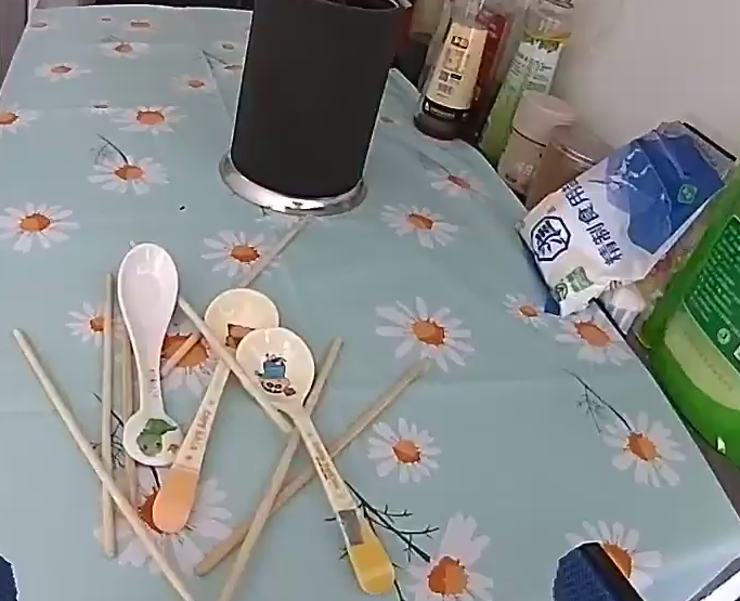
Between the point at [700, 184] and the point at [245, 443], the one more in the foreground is the point at [245, 443].
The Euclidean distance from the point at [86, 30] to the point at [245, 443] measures 66 centimetres.
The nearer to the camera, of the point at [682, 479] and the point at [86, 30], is the point at [682, 479].
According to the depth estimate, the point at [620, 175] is 50 centimetres from the camera.
